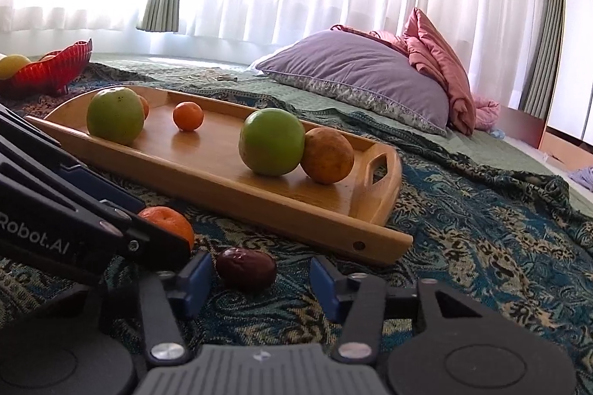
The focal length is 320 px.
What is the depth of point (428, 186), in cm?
34.8
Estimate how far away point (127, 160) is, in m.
0.236
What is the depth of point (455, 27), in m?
1.358
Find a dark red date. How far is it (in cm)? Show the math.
Pixel: (246, 267)
Endpoints: (240, 291), (249, 248)
Span in the image = sqrt((249 - 240)**2 + (291 - 248)**2) = 44 px
Real span ~ 2.2 cm
Distance from the camera = focal length * real span / span in the image = 320 * 2.2 / 44 = 16.0 cm
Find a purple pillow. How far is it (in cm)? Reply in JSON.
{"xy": [357, 76], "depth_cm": 91.9}
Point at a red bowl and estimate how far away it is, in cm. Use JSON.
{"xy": [47, 69], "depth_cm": 42.5}
